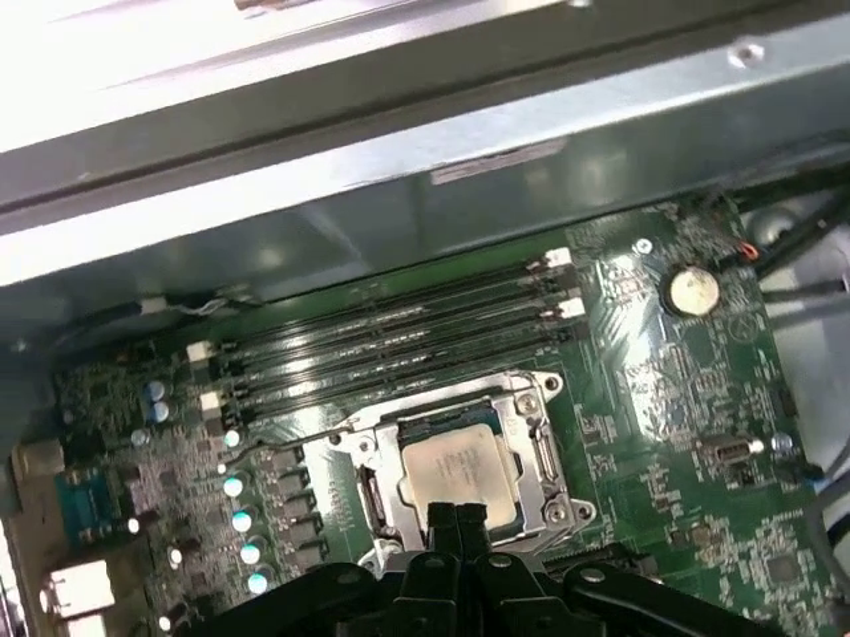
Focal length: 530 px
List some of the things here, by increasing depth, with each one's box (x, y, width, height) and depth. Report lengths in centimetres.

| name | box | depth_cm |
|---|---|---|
| black cable | [48, 301, 94, 51] | 16.9 |
| black cable | [825, 437, 25, 42] | 19.6 |
| black cable | [804, 472, 46, 127] | 20.5 |
| metal CPU socket | [321, 370, 274, 195] | 21.4 |
| silver cylindrical capacitor | [231, 507, 27, 26] | 21.5 |
| silver cylindrical capacitor | [240, 536, 28, 29] | 21.5 |
| silver cylindrical capacitor | [247, 565, 28, 30] | 21.6 |
| green motherboard | [56, 203, 777, 433] | 22.0 |
| black cable | [753, 187, 97, 92] | 22.8 |
| black cable | [762, 280, 85, 24] | 23.4 |
| black cable | [732, 162, 118, 52] | 23.5 |

